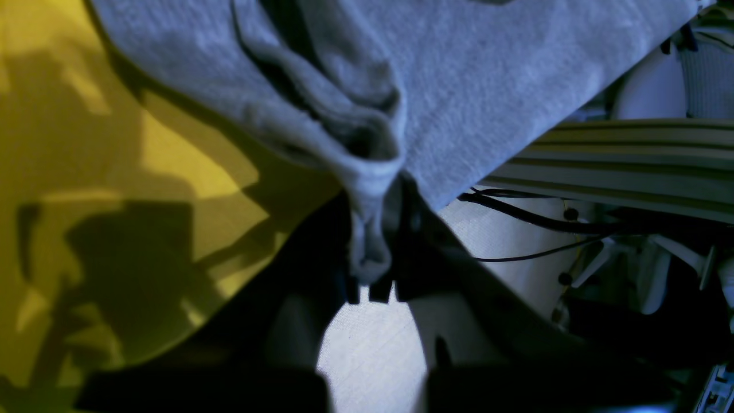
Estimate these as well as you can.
Input: Tell me the distance from the viewpoint to the spot at pixel (180, 141). [mm] Just the number.
Output: 113
Input: closer to camera: the spot at pixel (157, 76) or the spot at pixel (194, 311)?
Output: spot at pixel (157, 76)
Input: Guess how far the spot at pixel (200, 310) is from the lens. [mm] Just the number.
Output: 129
Input: Quick one: the spot at pixel (59, 154) nearer the lens than the spot at pixel (234, 269)? (yes/no)
Output: yes
Input: Between the spot at pixel (180, 141) and the spot at pixel (200, 310), how far is it? [mm] Just the number.
Output: 69
Input: What's the distance to the spot at pixel (64, 319) from the camera position? [mm] Just the number.
Output: 107
Input: What is the distance between the spot at pixel (157, 76) and the spot at pixel (234, 269), measured point to point? [mm] Just the number.
Output: 77
